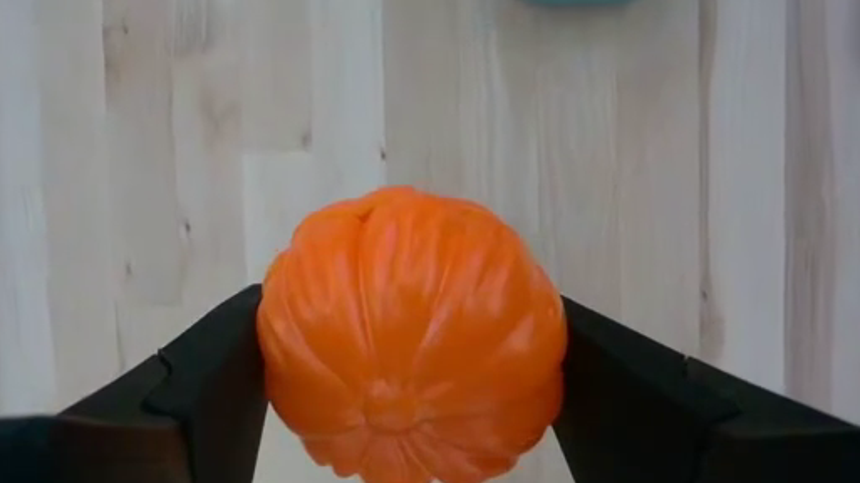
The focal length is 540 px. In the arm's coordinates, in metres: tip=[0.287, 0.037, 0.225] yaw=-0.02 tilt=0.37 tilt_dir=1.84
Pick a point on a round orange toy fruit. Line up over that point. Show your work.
Round orange toy fruit: at (413, 327)
Spot straight below the gripper: (413, 318)
Offset right in the picture ≈ 0.001 m
Offset up in the picture ≈ 0.004 m
Picture right, in the arm's axes = (cos(yaw), sin(yaw)) = (cos(-0.02), sin(-0.02)) = (1.000, -0.020)
Picture up, in the arm's axes = (-sin(yaw), cos(yaw)) = (0.020, 1.000)
Move = offset right × picture right + offset up × picture up = 0.001 × (1.000, -0.020) + 0.004 × (0.020, 1.000) = (0.001, 0.004) m
Target = tip + move = (0.287, 0.037) + (0.001, 0.004) = (0.288, 0.041) m
Distance to move = √(0.001² + 0.004²) = 0.004 m
Lined up to begin with (within 0.02 m)? 0.004 < 0.02, so yes
